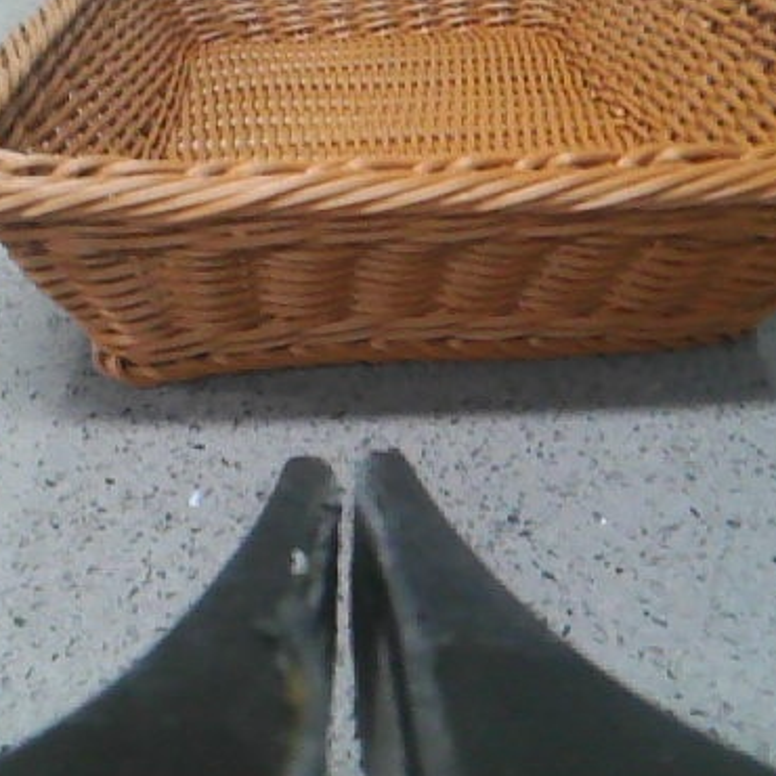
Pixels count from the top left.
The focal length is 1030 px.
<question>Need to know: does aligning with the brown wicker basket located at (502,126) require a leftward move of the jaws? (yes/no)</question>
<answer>no</answer>
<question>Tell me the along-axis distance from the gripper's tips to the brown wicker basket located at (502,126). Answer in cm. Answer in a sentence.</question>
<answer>Along the tool axis, the brown wicker basket located at (502,126) sits beyond the tool tip by 28.3 cm.</answer>
